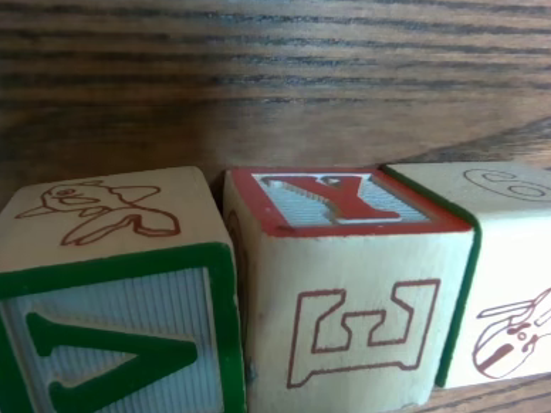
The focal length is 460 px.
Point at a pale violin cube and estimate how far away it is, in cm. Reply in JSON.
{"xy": [546, 290], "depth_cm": 6.6}
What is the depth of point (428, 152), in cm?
8.7
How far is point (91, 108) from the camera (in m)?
0.070
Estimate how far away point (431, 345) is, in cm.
6.4
